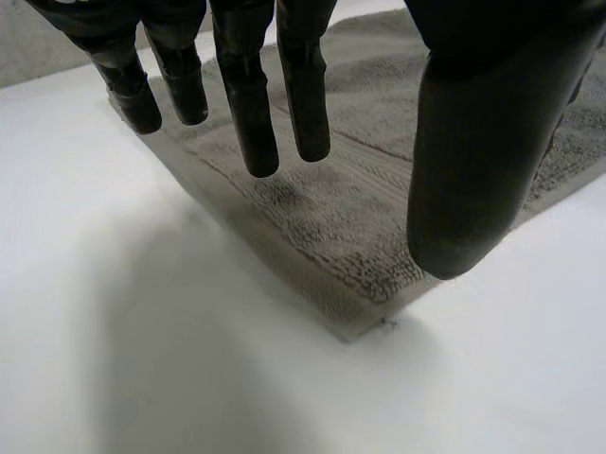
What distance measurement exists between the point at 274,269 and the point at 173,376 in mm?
56

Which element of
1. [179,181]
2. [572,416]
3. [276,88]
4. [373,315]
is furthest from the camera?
[276,88]

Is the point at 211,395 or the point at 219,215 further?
the point at 219,215

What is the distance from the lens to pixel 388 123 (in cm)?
24.5

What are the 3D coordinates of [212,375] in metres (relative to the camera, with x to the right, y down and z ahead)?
(-0.031, 0.050, 0.127)

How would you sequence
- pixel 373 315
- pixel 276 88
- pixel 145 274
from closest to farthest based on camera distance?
pixel 373 315, pixel 145 274, pixel 276 88

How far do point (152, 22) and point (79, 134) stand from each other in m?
0.266

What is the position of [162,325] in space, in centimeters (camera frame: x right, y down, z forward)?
(-5.6, 3.8, 14.7)

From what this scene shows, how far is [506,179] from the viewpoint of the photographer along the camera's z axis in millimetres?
68

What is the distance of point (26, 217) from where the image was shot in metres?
0.231

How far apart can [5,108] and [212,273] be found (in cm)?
45.9

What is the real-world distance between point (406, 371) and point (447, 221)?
0.201 feet

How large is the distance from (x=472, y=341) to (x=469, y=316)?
0.010 m

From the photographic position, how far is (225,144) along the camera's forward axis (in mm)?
255

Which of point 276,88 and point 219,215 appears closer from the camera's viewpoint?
point 219,215

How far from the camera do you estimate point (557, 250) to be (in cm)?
14.7

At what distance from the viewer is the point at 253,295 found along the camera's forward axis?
0.151m

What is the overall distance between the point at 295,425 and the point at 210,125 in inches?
9.21

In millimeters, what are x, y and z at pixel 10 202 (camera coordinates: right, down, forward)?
(-198, -18, 249)

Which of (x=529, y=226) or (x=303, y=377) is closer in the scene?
(x=303, y=377)

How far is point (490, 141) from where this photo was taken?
63 mm

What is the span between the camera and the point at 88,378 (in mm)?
134

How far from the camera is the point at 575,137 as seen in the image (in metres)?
0.201
